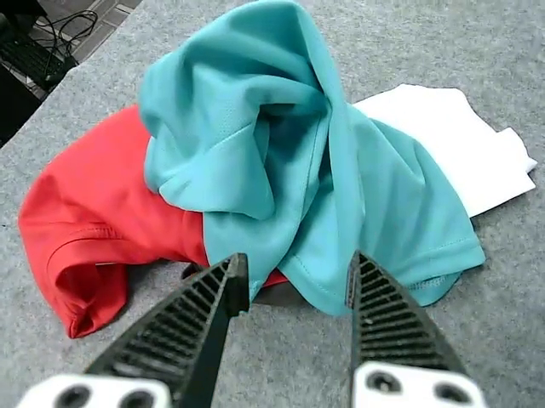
- What's the z-distance of the red shirt at [94, 220] from the camera? I need it in centimetres. Number only.
= 27.5
- What's the camera's distance to the teal shirt at [289, 154]? I need it in centimetres. Number only.
= 20.5
- Please report the distance between the lens and the spot at pixel [446, 109]. I need it in centimetres. Number only.
= 29.5
- Please determine how far apart the teal shirt at [289, 154] and the white shirt at [452, 144] are. I need it in centimetres. Number only.
= 14.7
- Camera-to-spot at pixel [351, 131] range? I need it in centimetres. Number only.
= 19.1
- Is it more than 20cm from the camera to the white shirt at [452, 144]? Answer yes or no.
= yes
